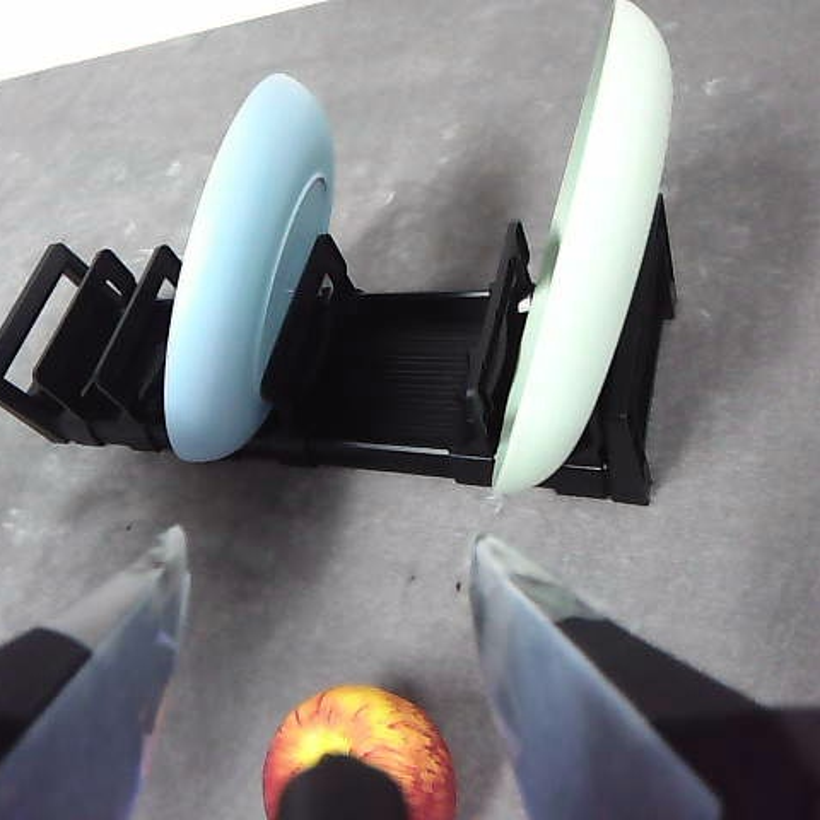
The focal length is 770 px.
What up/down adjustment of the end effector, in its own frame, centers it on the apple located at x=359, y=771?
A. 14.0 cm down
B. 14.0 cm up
A
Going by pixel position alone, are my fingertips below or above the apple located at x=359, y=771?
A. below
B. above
B
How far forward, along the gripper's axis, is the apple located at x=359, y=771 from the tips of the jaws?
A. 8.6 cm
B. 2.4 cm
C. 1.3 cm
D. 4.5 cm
A
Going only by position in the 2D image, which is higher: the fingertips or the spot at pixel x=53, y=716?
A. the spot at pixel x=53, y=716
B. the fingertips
B
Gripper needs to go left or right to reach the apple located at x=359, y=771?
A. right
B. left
A
